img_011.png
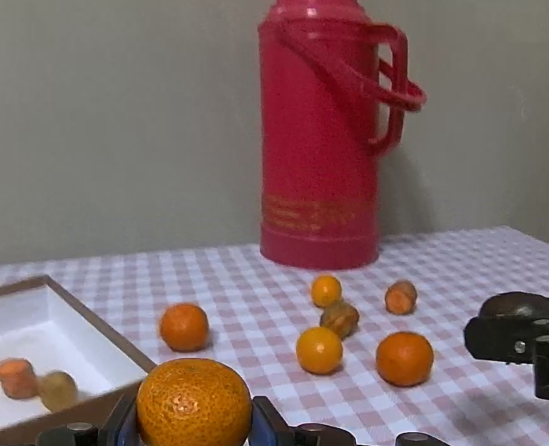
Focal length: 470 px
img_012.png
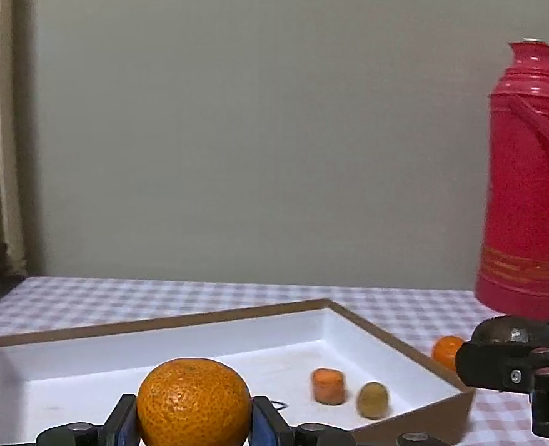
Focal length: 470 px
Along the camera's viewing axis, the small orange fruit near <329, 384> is 34.9 cm out.
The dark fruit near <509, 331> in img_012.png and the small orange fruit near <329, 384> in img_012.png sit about 19.9 cm from each other.
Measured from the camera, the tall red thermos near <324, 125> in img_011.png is 51.2 cm away.
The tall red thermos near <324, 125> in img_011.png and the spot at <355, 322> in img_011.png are 23.0 cm apart.
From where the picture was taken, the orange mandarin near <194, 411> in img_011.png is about 12.5 cm away.
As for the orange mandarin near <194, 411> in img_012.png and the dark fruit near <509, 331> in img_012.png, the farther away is the dark fruit.
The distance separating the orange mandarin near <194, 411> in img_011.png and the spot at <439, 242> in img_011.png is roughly 61.8 cm.
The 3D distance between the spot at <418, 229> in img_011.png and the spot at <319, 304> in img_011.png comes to 37.6 cm.
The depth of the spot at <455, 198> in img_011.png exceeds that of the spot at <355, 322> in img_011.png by 37.4 cm.
